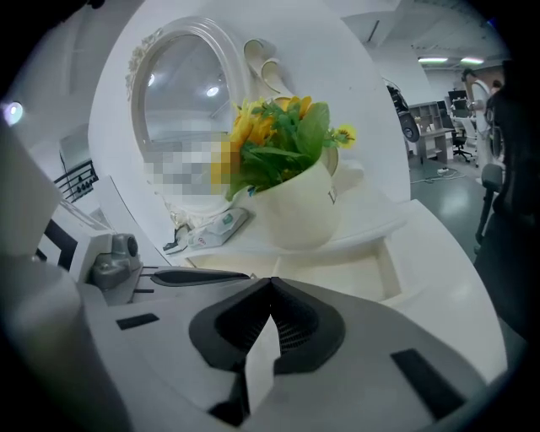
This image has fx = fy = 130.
(1) Checking: how far is the spot at (332,137) from my camera right now?
Solution: I'd estimate 139 millimetres.
(2) Range to the spot at (251,229)?
Solution: Approximately 271 millimetres.
(3) Is the spot at (282,266) less than 80 millimetres out from the lens?
Solution: Nope
